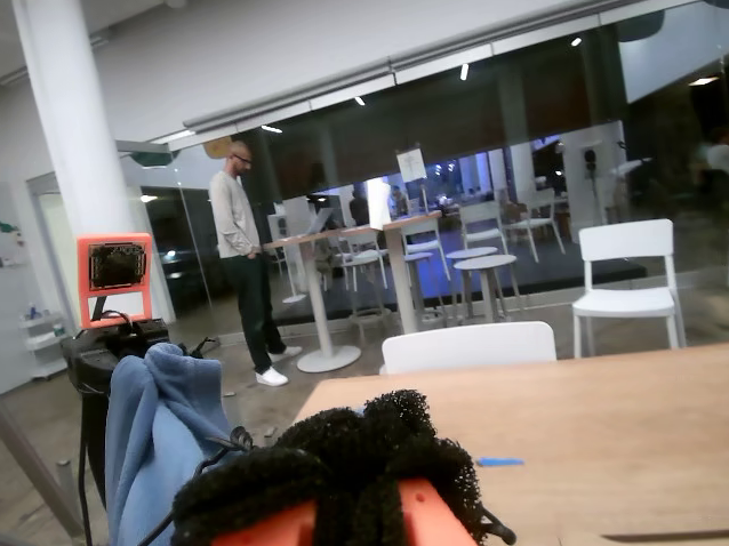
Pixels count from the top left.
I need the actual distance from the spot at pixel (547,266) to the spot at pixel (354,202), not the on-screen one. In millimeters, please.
1643 mm.
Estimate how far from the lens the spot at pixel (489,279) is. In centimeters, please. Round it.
214 cm.
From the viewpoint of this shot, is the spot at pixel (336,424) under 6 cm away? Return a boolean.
False
